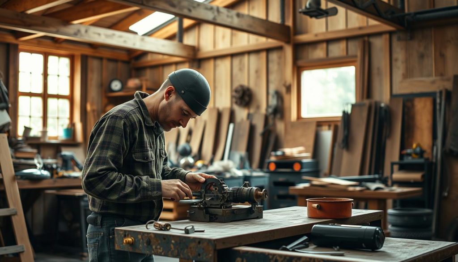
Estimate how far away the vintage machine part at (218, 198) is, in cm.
229.3
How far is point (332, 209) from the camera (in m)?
2.365
